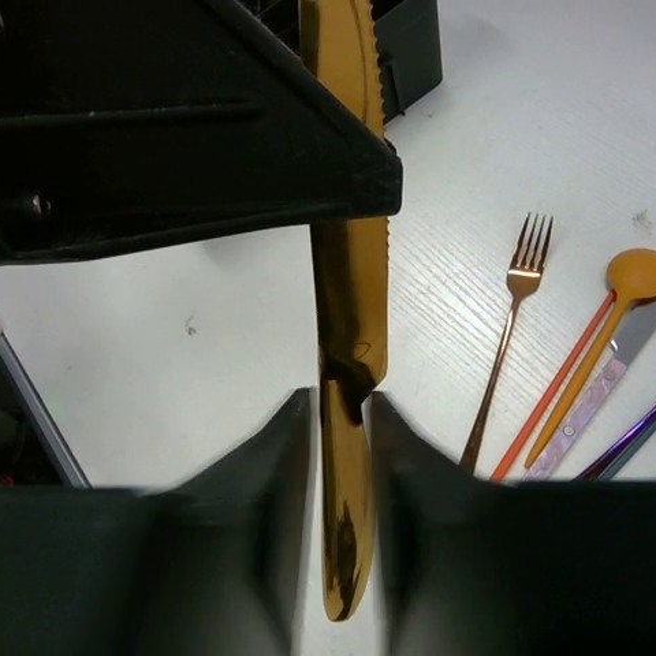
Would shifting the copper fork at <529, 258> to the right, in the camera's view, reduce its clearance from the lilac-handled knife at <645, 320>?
Yes.

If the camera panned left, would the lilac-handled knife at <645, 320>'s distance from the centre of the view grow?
Yes.

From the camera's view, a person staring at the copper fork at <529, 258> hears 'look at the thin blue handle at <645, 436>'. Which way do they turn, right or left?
Right.

